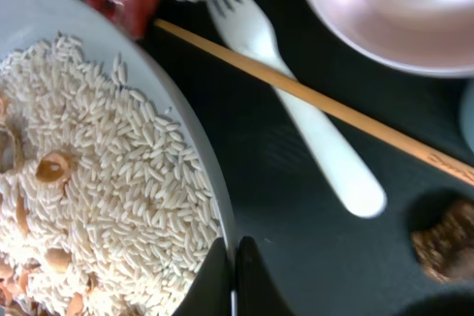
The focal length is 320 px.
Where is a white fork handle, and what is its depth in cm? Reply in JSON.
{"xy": [355, 184], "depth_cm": 17.3}
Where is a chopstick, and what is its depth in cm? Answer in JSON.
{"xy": [468, 174], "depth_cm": 15.0}
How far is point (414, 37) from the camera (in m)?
0.13
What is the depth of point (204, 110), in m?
0.20
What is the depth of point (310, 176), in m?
0.19
